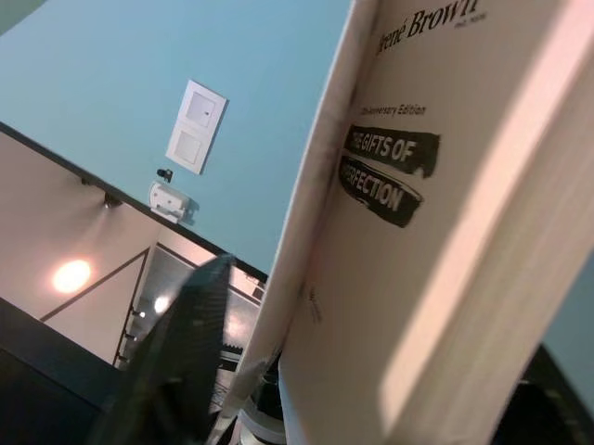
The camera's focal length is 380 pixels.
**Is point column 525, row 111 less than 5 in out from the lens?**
Yes

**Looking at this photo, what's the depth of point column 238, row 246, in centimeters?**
78.4

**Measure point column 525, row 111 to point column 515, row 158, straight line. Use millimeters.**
9

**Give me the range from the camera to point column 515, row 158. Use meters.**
0.062

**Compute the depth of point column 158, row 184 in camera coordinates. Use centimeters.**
80.1

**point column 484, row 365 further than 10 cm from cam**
No

